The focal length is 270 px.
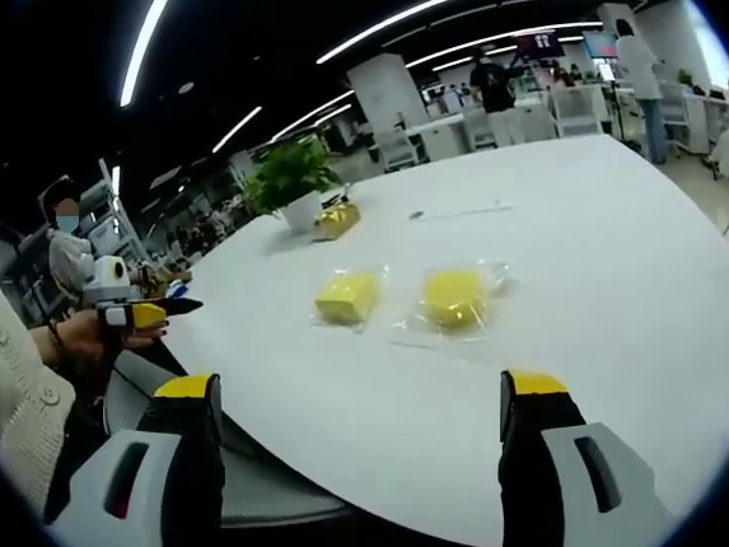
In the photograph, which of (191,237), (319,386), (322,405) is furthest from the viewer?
(191,237)

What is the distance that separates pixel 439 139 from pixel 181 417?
3365 millimetres

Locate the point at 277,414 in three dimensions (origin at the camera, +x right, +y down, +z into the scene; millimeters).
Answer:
(-112, 187, 307)

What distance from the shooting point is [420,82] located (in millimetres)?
4652

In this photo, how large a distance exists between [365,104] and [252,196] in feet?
16.834

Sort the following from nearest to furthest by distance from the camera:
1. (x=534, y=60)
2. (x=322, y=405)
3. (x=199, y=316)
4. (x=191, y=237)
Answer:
(x=322, y=405) → (x=199, y=316) → (x=534, y=60) → (x=191, y=237)

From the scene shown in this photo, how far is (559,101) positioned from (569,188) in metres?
2.267

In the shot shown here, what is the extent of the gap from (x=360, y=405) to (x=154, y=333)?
312 mm

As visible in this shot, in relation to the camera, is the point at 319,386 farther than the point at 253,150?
No

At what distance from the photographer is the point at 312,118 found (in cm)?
479.5

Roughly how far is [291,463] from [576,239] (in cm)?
49.9

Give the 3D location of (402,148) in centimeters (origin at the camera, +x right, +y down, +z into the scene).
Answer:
(50.5, -162.8, 321.3)

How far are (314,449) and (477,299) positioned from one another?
257 mm

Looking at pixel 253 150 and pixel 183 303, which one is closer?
pixel 183 303

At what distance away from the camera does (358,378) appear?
316mm

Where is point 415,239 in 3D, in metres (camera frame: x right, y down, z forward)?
(0.109, -0.071, 0.564)

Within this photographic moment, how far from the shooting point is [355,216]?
2.693 feet

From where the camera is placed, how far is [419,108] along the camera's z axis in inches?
191.64

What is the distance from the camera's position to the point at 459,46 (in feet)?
12.803

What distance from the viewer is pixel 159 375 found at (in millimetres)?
372

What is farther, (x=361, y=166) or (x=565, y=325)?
(x=361, y=166)

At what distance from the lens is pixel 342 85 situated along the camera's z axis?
4625 millimetres

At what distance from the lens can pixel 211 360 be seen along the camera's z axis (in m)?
0.484
